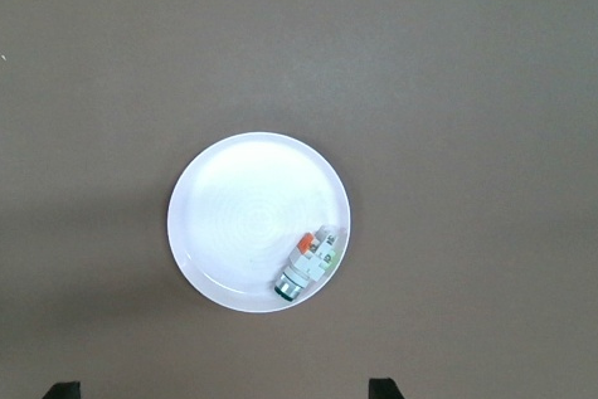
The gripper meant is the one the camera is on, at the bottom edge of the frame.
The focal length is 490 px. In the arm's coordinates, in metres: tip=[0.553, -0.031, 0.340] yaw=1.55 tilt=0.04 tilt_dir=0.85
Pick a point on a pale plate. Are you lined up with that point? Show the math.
Pale plate: at (258, 190)
Going straight down, the gripper lands at: (232, 223)
Gap right in the image: about 0.027 m
Gap up in the image: about 0.033 m
Image right, in the arm's axes = (cos(yaw), sin(yaw)) = (cos(1.55), sin(1.55)) = (0.021, 1.000)
Image up, in the arm's axes = (-sin(yaw), cos(yaw)) = (-1.000, 0.021)
Move = gap right * image right + gap up * image up = 0.027 * (0.021, 1.000) + 0.033 * (-1.000, 0.021) = (-0.032, 0.028) m
Target = tip + move = (0.553, -0.031) + (-0.032, 0.028) = (0.521, -0.003) m
Length of the move = sqrt((-0.032)^2 + 0.028^2) = 0.043 m
Lined up (within 0.02 m)? 0.043 >= 0.02, so no
